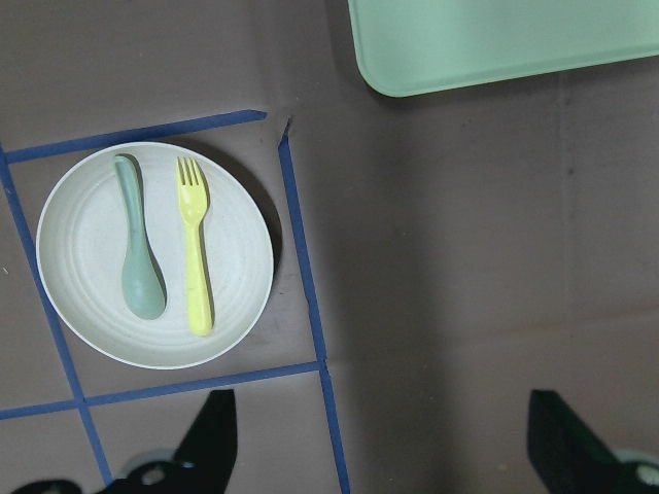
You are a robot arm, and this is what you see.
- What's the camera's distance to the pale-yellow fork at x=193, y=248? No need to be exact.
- 42 centimetres
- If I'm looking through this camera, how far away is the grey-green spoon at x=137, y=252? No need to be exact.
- 43 centimetres
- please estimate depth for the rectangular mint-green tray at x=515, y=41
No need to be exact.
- 40 centimetres
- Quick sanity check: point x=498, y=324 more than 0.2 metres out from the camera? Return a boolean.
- true
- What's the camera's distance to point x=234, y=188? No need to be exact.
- 41 centimetres
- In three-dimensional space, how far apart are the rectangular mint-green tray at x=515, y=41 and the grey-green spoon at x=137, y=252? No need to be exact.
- 37 centimetres
